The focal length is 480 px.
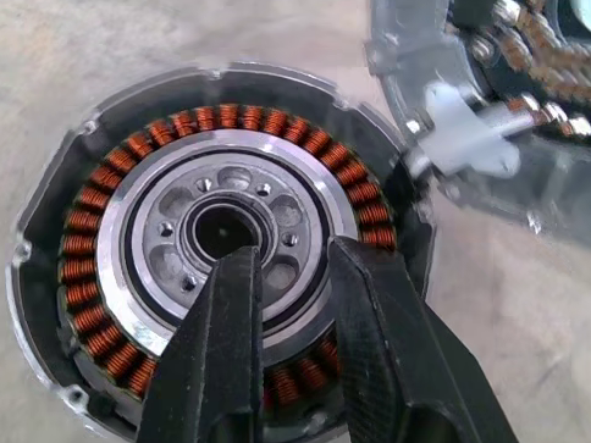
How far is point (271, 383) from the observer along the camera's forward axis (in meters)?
0.096

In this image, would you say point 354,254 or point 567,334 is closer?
point 354,254

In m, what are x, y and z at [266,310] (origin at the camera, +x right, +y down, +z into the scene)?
(-0.006, 0.019, 0.102)

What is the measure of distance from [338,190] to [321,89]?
0.028 m

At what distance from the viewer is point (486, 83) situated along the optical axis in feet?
0.327

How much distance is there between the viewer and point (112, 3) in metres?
0.186

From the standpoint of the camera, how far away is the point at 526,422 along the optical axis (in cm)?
11.8

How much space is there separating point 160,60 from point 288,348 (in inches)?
4.77

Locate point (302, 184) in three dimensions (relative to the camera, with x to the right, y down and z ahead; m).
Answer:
(0.001, -0.009, 0.115)

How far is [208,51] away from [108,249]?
0.319 ft

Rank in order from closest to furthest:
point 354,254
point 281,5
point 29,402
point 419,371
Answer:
1. point 419,371
2. point 354,254
3. point 29,402
4. point 281,5

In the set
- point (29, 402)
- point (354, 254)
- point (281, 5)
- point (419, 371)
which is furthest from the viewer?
point (281, 5)

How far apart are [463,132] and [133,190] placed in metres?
0.074

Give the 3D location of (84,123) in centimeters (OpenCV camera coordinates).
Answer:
(-5.4, -2.5, 11.9)

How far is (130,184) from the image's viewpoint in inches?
4.36

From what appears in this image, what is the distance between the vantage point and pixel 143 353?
0.098 metres

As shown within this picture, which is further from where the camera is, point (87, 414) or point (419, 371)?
point (87, 414)

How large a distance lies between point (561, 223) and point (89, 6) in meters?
0.182

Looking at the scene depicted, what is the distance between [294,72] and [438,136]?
4.2 cm

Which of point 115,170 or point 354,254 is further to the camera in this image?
point 115,170

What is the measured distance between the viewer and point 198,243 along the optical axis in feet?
0.354

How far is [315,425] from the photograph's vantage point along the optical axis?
0.094 m

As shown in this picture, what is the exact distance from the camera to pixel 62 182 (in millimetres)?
115
